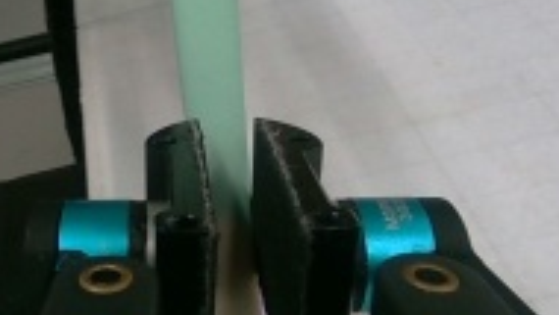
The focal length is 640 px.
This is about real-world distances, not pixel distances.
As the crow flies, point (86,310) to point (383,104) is 209 mm.
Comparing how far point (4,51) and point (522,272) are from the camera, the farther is point (4,51).
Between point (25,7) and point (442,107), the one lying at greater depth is point (25,7).
